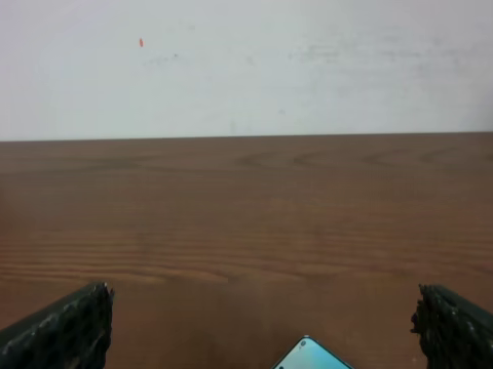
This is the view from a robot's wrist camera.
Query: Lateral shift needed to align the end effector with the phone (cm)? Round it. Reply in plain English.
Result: To line the gripper up with the phone, it needs to move 4 cm right.
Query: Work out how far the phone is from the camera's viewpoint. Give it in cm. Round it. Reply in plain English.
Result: Measured from the camera, the phone is 25 cm away.
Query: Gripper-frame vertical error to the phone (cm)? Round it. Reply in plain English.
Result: According to the wrist camera, the phone sits relative to the claw's center line at 15 cm down.
